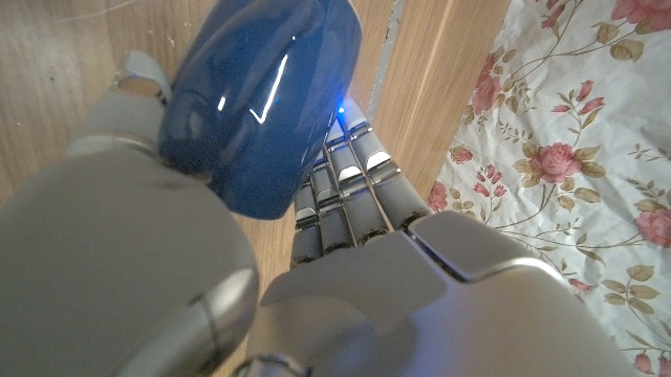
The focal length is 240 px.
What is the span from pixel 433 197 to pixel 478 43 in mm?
279

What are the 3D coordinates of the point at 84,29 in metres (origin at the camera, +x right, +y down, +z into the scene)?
(-0.154, -0.094, 0.147)

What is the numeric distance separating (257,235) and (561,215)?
450 mm

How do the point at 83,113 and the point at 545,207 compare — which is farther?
the point at 545,207

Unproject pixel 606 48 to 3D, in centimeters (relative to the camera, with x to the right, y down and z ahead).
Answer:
(35.8, -17.3, 30.5)

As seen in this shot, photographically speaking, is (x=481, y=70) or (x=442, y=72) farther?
(x=481, y=70)

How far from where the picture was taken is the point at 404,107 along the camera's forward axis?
356mm

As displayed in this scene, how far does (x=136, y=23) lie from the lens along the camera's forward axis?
0.159 meters

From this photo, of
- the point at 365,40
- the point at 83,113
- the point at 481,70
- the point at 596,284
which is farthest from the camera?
the point at 481,70

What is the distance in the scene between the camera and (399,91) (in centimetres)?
33.6

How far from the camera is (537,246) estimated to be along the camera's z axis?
38.9cm

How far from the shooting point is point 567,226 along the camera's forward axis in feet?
1.168

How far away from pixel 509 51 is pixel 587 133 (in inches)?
6.86

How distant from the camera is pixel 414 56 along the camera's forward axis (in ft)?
1.060

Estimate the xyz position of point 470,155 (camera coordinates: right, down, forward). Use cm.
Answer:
(27.5, -6.9, 46.2)

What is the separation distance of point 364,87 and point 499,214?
1.098 feet

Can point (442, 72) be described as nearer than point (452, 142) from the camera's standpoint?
Yes

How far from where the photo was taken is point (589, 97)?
32.0 cm

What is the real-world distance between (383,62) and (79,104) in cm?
29.0

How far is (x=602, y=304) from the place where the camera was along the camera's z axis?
1.122ft

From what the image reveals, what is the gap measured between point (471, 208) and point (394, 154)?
206mm

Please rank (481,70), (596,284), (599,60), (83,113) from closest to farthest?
1. (83,113)
2. (599,60)
3. (596,284)
4. (481,70)

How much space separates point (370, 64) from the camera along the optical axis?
11.26 inches
